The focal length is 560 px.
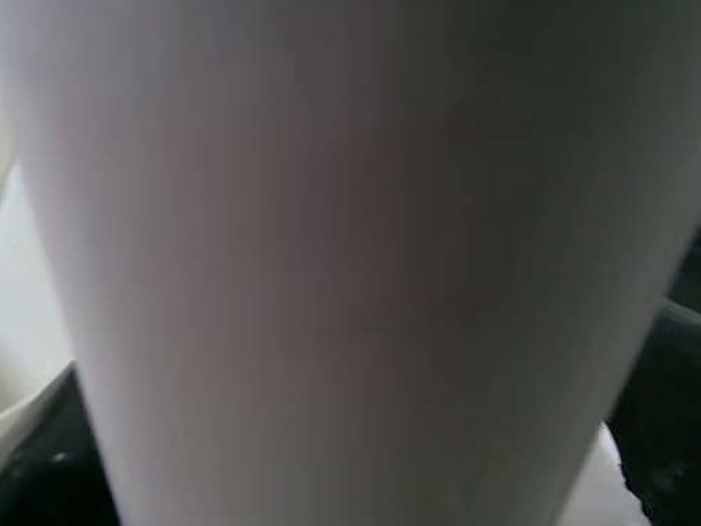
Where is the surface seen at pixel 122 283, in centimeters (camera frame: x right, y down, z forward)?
(-2.8, 0.3, 6.9)

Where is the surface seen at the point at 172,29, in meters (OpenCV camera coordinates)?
(-0.016, -0.021, 0.049)

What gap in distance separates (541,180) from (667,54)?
2.5 cm

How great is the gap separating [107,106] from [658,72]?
0.221 ft

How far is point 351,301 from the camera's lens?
0.055m

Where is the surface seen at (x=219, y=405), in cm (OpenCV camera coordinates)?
(-1.4, 1.5, 5.9)

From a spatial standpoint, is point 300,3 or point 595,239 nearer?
point 300,3

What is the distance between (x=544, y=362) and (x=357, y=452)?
0.023 metres

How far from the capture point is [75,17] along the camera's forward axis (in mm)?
80

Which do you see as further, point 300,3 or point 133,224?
point 133,224

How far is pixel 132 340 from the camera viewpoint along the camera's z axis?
0.208ft

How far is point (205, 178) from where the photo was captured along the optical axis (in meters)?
0.050

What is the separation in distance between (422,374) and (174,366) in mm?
25

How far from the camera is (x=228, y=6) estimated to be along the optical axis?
4.3 cm

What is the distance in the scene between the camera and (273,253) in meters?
0.053

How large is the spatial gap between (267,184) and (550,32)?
0.028 metres

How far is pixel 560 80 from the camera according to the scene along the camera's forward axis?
0.162 ft

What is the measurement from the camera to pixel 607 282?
0.229 ft

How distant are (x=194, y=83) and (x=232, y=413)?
33 millimetres

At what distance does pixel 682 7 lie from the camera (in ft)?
0.203
